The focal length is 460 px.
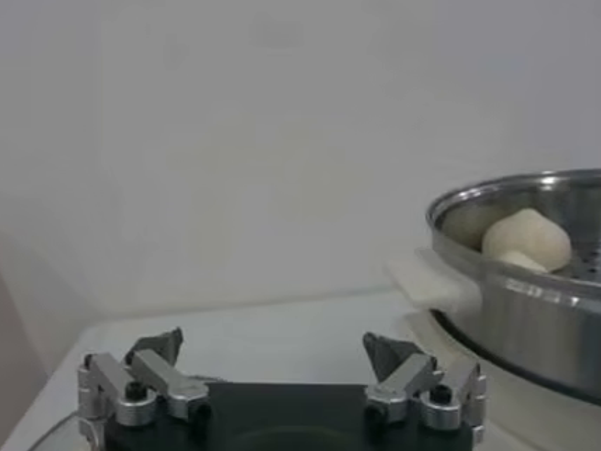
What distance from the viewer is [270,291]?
751 mm

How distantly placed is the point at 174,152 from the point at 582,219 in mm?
518

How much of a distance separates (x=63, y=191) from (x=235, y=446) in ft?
2.204

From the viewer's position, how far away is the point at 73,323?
76.0 cm

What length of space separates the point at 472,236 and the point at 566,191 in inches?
4.21

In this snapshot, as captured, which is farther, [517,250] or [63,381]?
[63,381]

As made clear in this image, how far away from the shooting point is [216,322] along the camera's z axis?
707 mm

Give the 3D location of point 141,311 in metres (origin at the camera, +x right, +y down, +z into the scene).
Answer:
(-0.268, 0.144, 0.754)

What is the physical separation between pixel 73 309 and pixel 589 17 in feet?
2.891

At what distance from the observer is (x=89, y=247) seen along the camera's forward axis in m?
0.720

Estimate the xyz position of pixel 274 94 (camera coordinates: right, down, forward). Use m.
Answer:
(-0.039, -0.187, 0.660)

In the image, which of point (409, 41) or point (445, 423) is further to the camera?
point (409, 41)

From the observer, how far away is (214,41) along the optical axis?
63.6 centimetres

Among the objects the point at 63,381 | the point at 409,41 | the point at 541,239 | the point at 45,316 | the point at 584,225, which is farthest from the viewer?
the point at 45,316

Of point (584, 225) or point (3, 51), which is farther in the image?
point (3, 51)

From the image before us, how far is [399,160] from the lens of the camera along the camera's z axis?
69.5 cm

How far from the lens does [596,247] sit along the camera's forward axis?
0.483 m

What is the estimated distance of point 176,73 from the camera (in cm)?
64.7

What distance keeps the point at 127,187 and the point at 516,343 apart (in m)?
0.577

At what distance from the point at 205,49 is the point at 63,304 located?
0.478m

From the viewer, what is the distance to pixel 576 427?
294 mm

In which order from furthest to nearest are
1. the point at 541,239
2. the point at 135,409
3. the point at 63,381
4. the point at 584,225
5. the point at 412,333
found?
the point at 63,381
the point at 584,225
the point at 541,239
the point at 412,333
the point at 135,409

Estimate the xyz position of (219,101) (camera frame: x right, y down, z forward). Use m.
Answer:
(-0.118, -0.179, 0.661)
